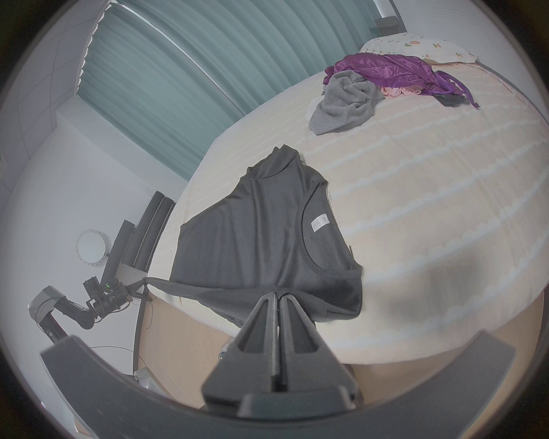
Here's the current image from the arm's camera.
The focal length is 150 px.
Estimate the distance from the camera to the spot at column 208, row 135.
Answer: 65.2 inches
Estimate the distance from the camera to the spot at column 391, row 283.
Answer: 5.7 inches
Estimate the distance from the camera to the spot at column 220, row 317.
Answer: 10.4 inches
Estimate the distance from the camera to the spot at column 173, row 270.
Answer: 18.6 inches
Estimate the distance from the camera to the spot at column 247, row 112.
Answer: 54.1 inches
